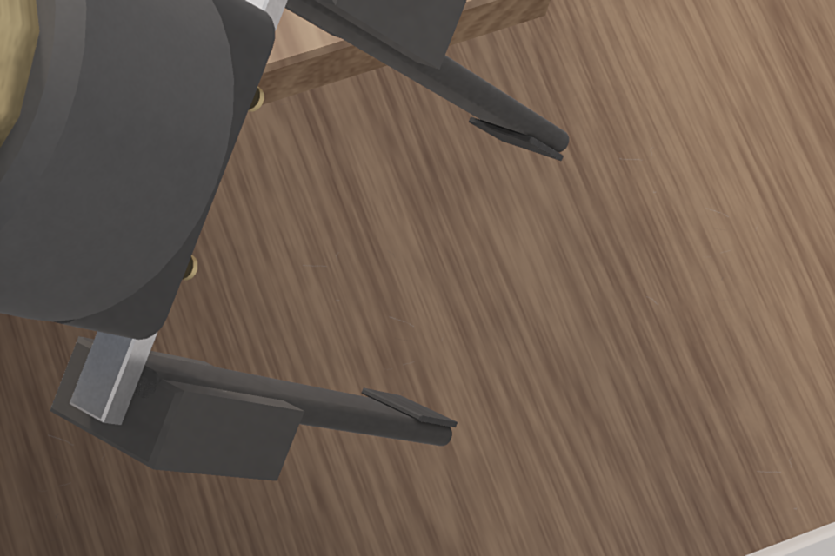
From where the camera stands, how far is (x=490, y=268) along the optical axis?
1.266m

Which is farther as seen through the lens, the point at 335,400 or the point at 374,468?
the point at 374,468

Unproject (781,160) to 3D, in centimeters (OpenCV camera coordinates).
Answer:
(33.0, -10.7, 131.5)

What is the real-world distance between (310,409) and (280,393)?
1.0 centimetres

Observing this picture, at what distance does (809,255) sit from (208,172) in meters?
1.125

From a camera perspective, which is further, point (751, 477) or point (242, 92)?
point (751, 477)

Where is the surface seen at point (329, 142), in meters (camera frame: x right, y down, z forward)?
(-0.078, -0.121, 1.290)

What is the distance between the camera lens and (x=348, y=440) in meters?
1.214

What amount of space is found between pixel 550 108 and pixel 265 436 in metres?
1.040

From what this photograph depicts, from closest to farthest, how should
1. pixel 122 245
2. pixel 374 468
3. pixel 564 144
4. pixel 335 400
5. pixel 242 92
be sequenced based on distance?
pixel 122 245 → pixel 242 92 → pixel 335 400 → pixel 564 144 → pixel 374 468

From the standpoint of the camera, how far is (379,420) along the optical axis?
0.348 m

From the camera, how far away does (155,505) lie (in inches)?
46.74

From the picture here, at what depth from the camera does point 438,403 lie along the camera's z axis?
4.029ft

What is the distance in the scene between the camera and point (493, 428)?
4.019ft

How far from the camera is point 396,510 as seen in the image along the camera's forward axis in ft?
3.935

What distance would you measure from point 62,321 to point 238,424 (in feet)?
0.173

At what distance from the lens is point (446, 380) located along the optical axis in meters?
1.234

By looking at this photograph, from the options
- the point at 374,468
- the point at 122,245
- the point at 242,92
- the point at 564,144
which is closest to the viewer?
the point at 122,245

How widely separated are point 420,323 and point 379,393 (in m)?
0.872

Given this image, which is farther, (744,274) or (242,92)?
(744,274)

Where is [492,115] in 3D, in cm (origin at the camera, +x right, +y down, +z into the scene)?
(1.8, -3.9, 34.8)

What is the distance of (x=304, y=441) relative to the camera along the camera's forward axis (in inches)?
47.67
